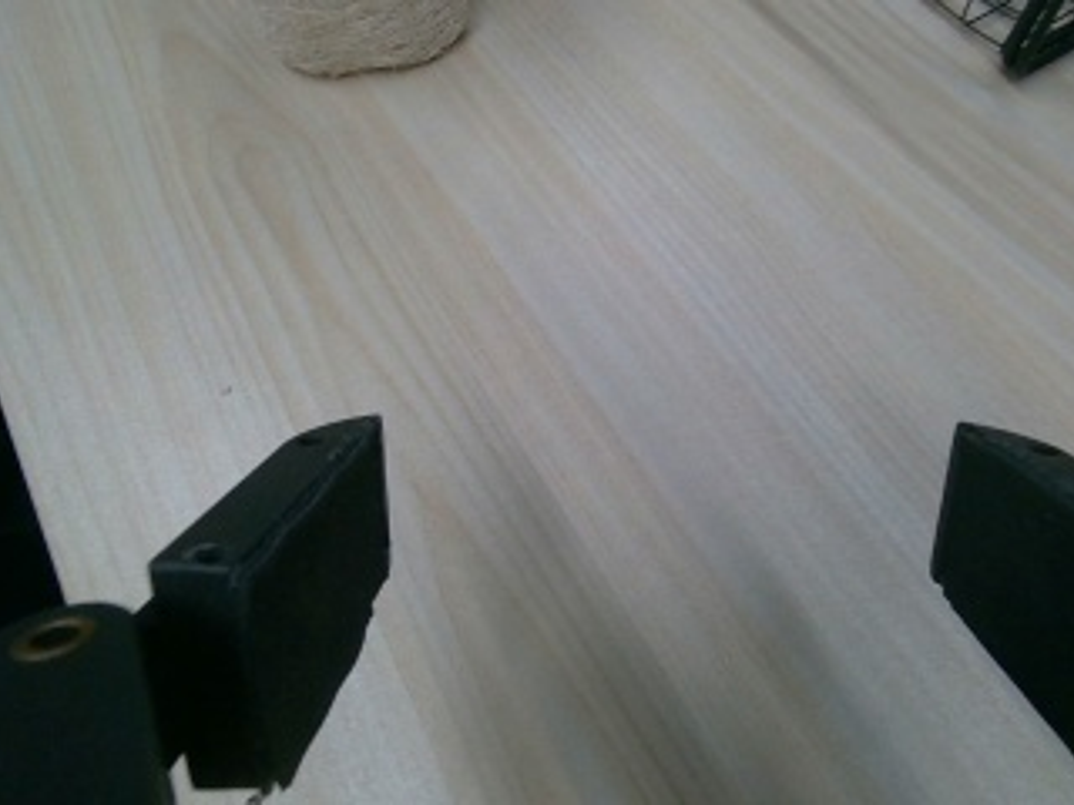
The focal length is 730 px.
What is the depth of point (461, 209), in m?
0.173
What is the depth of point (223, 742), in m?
0.065
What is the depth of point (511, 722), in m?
0.130
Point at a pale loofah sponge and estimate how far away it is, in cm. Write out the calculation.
Location: (337, 38)
Endpoints: (270, 38), (458, 38)
Size in pixels = 458 − 270 = 188 px
True size ≈ 5.2 cm
Distance from the camera = focal length × true size ÷ size in pixels = 730 × 5.2 ÷ 188 = 20.2 cm
